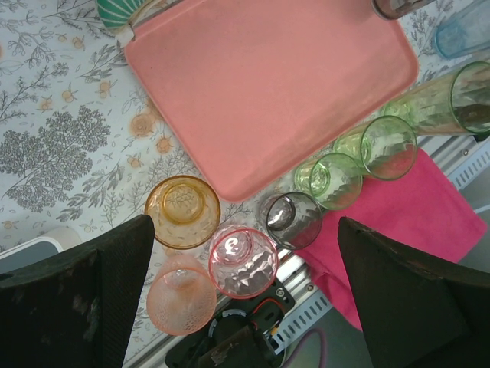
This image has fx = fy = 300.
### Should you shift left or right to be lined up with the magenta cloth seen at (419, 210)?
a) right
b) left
a

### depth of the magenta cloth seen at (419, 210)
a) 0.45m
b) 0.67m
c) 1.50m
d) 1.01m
a

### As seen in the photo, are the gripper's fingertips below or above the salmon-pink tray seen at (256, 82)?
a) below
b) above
a

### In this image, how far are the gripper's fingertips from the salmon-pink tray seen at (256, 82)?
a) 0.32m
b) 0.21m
a

